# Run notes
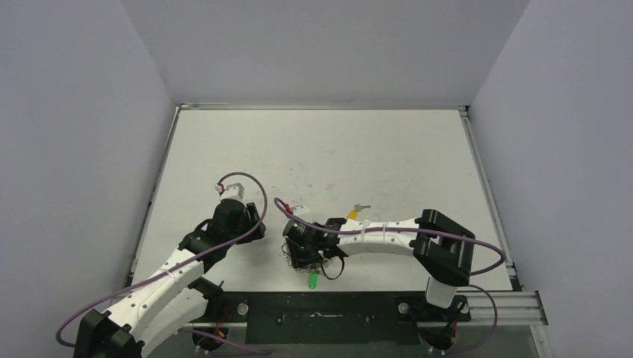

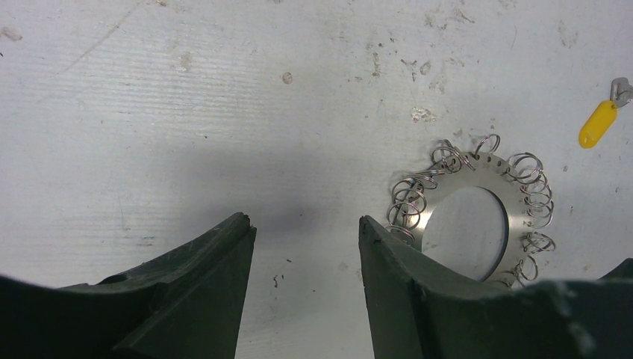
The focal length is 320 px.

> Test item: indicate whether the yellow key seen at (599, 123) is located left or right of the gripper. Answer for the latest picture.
right
